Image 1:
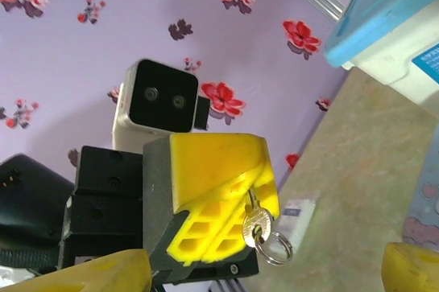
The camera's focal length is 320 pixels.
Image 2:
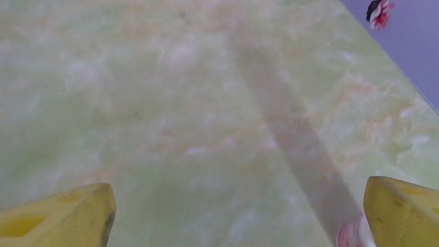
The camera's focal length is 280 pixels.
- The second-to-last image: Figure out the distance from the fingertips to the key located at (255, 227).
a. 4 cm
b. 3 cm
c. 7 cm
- b
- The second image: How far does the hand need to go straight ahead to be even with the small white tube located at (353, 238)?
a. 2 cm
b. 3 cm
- b
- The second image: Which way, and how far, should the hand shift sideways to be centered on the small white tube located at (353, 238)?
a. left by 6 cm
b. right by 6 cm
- b
